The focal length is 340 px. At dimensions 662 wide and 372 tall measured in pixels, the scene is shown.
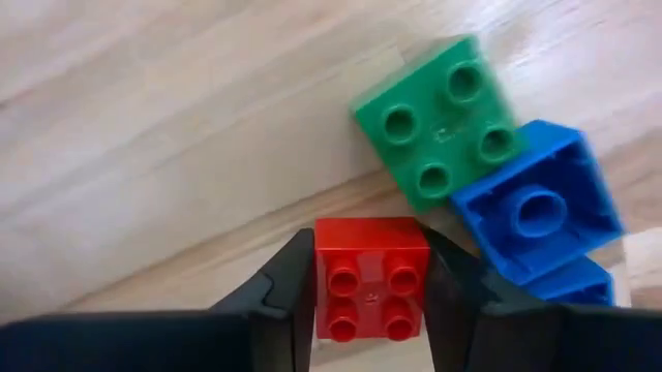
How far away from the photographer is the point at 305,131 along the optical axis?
0.334ft

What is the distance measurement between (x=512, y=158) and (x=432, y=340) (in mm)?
50

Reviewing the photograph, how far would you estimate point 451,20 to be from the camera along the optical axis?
0.091 m

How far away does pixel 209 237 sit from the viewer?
0.375 feet

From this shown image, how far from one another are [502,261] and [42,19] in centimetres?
14.1

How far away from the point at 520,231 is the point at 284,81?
0.075 m

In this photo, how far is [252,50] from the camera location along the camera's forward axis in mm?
94

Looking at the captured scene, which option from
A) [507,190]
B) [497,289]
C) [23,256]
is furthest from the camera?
[23,256]

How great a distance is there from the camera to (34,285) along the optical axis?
0.122 m

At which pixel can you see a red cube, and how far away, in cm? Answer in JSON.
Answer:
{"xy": [369, 279], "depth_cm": 9.4}

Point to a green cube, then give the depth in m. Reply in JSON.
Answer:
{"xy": [440, 122], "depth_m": 0.080}

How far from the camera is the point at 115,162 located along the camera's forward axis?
4.14 inches

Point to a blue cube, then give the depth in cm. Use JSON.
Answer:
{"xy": [533, 211], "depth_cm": 8.7}

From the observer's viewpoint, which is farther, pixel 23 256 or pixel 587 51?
pixel 23 256

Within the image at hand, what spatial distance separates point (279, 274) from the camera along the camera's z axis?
0.241 feet

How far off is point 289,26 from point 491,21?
5.6cm

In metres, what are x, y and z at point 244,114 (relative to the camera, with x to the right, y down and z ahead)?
(-0.026, -0.022, 0.100)

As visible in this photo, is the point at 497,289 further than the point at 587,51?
No

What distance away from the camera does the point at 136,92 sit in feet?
0.320

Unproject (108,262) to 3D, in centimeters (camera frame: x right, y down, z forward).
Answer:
(-8.0, 2.6, 11.8)
